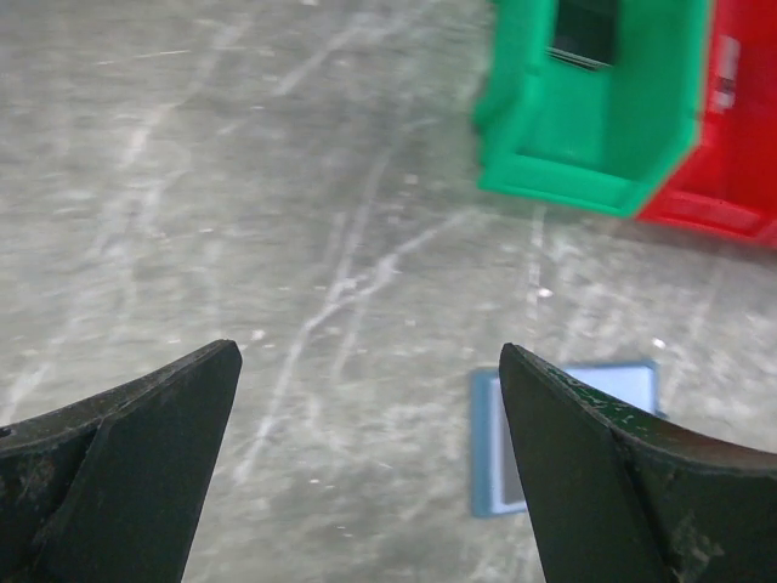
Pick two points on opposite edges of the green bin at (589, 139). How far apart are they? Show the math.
Actual size: about 13.4 cm
Opposite edges: (485, 89), (702, 111)
Apparent size = sqrt((702 - 485)^2 + (111 - 89)^2) = 218 px
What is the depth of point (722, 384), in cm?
39.6
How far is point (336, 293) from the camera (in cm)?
31.3
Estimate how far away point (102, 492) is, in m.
0.082
